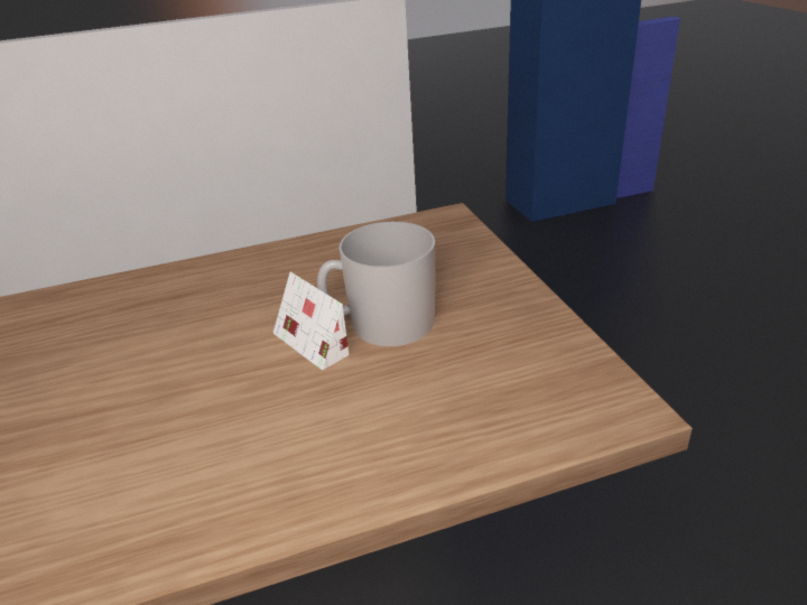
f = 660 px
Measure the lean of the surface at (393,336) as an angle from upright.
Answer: 4 deg
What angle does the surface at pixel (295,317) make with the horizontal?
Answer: 62 deg
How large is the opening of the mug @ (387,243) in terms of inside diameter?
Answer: 0.094 meters
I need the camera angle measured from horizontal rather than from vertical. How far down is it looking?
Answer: 33 deg
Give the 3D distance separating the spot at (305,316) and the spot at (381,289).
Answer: 0.093 meters
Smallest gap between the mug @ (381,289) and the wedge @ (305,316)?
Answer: 0.006 meters
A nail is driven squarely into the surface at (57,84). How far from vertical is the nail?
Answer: 90 deg
